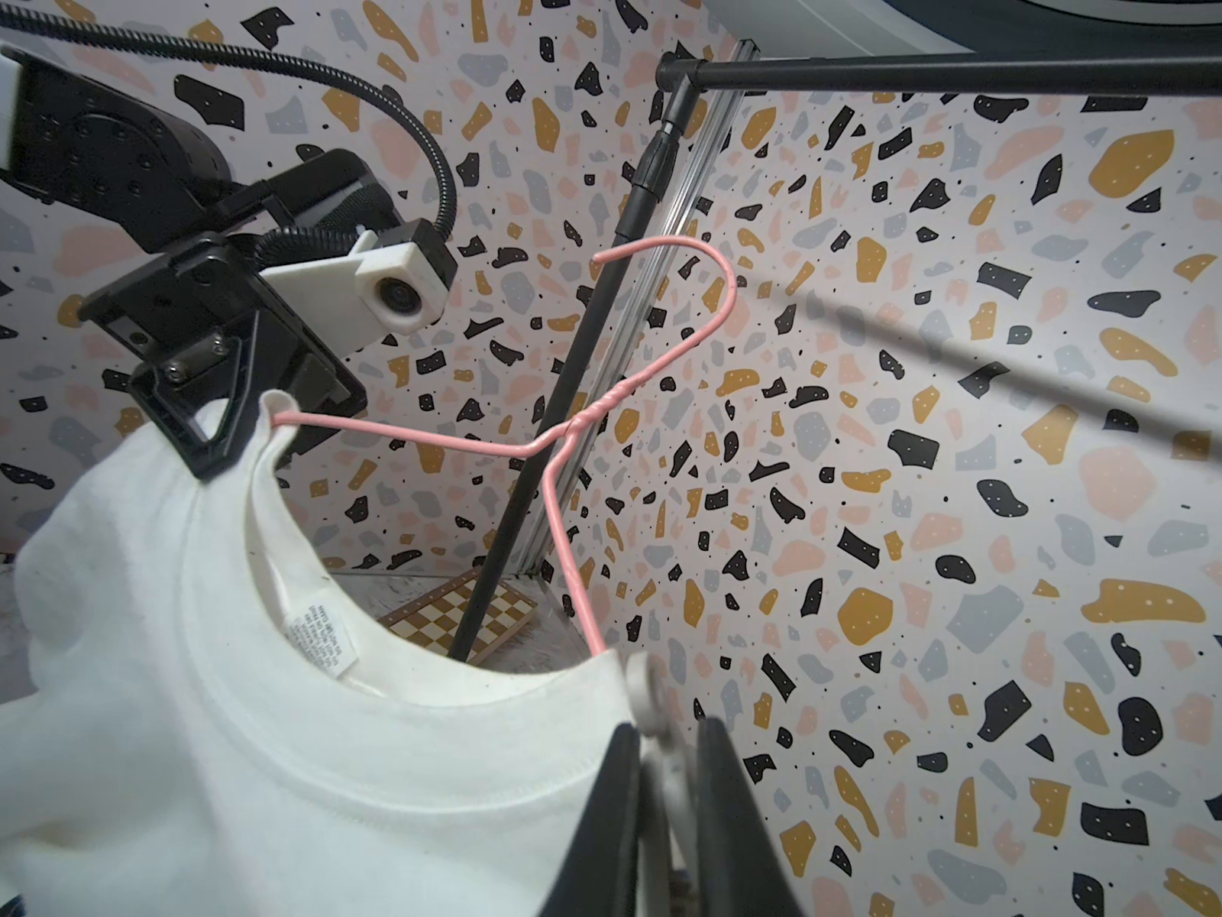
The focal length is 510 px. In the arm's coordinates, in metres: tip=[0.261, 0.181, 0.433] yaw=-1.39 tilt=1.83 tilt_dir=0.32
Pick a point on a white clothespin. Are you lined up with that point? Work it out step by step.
White clothespin: at (647, 690)
Where the gripper would land, going straight down: (673, 748)
Offset right in the picture: about -0.008 m
Offset up in the picture: about 0.003 m
Picture right, in the arm's axes = (cos(yaw), sin(yaw)) = (cos(-1.39), sin(-1.39)) = (0.180, -0.984)
Picture up, in the arm's axes = (-sin(yaw), cos(yaw)) = (0.984, 0.180)
Move = offset right * picture right + offset up * picture up = -0.008 * (0.180, -0.984) + 0.003 * (0.984, 0.180) = (0.002, 0.008) m
Target = tip + move = (0.261, 0.181) + (0.002, 0.008) = (0.263, 0.189) m
Distance to move = sqrt(0.002^2 + 0.008^2) = 0.008 m
Lined up (within 0.02 m)? 0.008 < 0.02, so yes
